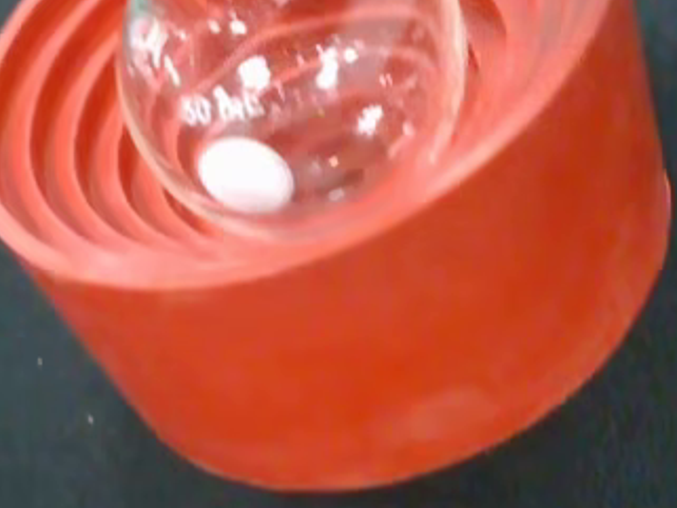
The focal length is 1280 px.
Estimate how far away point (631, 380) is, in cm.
18.1
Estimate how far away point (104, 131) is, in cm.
20.1
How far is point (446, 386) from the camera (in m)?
0.17
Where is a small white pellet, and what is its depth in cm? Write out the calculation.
Pixel: (243, 173)
Endpoints: (245, 138), (245, 213)
Apparent size = 213 - 138 = 75 px
Real size ~ 1.0 cm
Depth = focal length * real size / apparent size = 1280 * 1.0 / 75 = 17.1 cm
